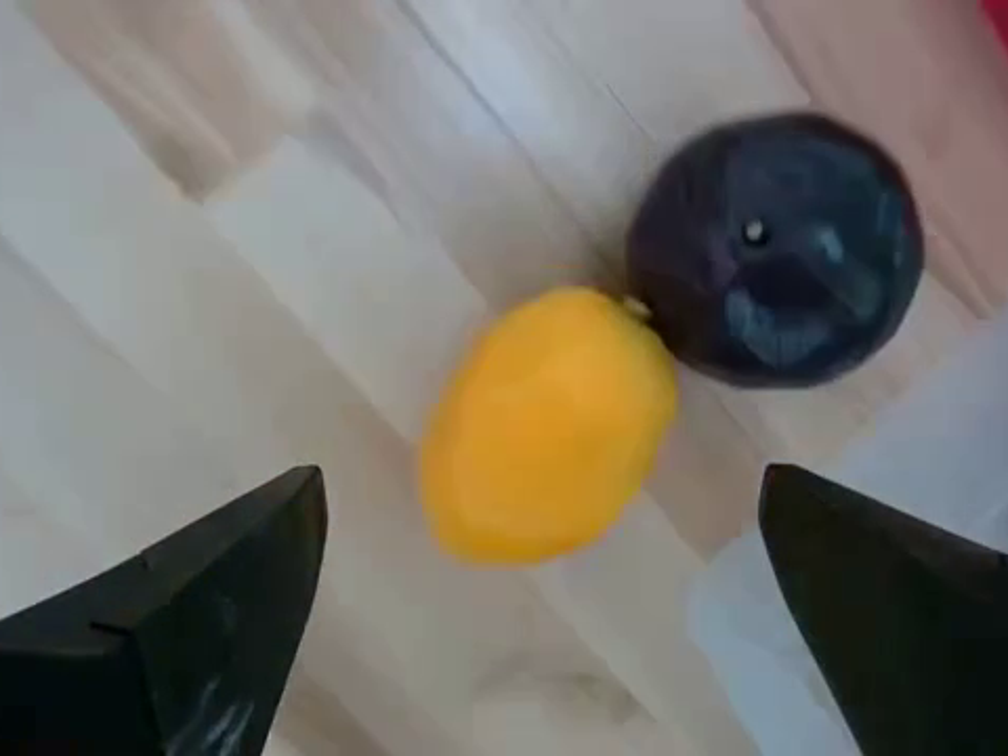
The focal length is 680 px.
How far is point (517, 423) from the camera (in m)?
0.155
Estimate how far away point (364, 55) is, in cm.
18.4
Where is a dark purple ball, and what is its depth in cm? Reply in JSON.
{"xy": [773, 242], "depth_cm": 14.9}
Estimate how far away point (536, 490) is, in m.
0.155
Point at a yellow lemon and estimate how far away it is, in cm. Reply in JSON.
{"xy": [559, 402], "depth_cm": 15.4}
